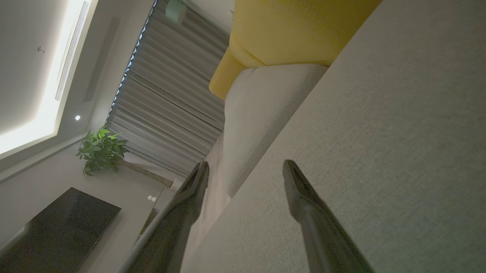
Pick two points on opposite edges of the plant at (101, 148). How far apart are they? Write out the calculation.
Actual size ~ 63.3 cm
Edges: (98, 130), (105, 168)
Apparent size = sqrt((105 - 98)**2 + (168 - 130)**2) = 39 px
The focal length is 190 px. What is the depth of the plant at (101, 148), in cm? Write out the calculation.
Distance from the camera = focal length * actual size / apparent size = 190 * 63.3 / 39 = 308.4 cm
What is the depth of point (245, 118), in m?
0.803
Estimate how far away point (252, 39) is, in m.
1.001
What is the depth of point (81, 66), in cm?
259.8
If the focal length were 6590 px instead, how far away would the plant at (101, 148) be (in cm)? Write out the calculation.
Distance from the camera = focal length * actual size / apparent size = 6590 * 63.3 / 39 = 10696.1 cm
